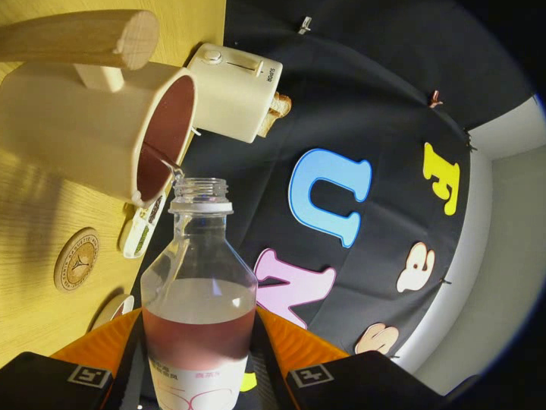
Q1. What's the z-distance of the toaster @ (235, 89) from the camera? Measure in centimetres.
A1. 38.1 centimetres.

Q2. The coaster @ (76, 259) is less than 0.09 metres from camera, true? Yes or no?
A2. No.

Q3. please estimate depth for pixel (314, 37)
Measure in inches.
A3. 32.0 inches.

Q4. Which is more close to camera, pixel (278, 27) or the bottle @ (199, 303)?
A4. The bottle @ (199, 303).

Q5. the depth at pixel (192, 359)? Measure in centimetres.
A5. 9.1 centimetres.

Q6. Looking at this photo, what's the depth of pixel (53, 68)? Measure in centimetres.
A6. 6.5 centimetres.

